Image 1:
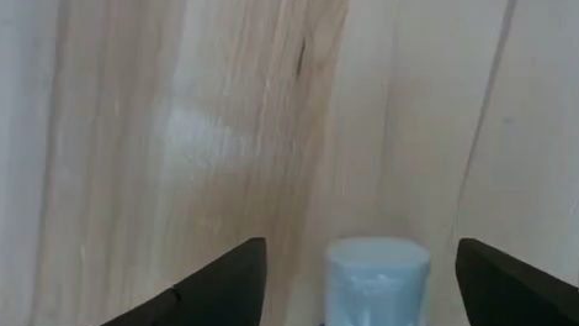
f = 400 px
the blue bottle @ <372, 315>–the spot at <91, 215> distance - 8.7 cm.
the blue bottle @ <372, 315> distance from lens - 8.8 cm.
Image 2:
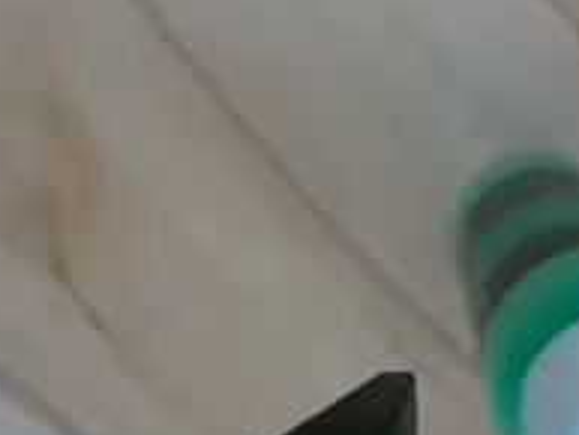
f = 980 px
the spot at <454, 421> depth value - 21.0 cm.
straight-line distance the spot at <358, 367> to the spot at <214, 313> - 3.2 cm.
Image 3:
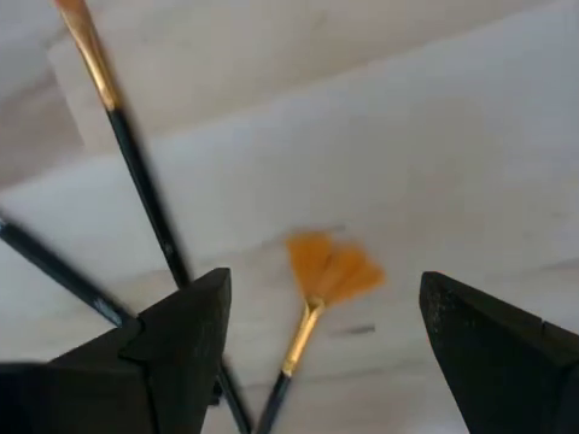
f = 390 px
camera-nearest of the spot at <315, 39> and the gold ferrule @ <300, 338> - The spot at <315, 39>.
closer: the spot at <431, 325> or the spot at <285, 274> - The spot at <431, 325>.
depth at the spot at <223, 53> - 11.7 cm.
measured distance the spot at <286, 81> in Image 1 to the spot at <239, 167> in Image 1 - 2.8 cm.
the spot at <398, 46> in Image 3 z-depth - 10.7 cm.
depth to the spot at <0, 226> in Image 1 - 12.7 cm.
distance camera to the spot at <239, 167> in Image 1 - 11.9 cm.
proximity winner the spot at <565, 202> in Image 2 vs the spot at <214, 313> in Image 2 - The spot at <565, 202> in Image 2.
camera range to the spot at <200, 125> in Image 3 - 12.5 cm.
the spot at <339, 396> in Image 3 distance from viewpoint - 14.5 cm.
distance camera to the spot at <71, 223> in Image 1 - 12.5 cm.
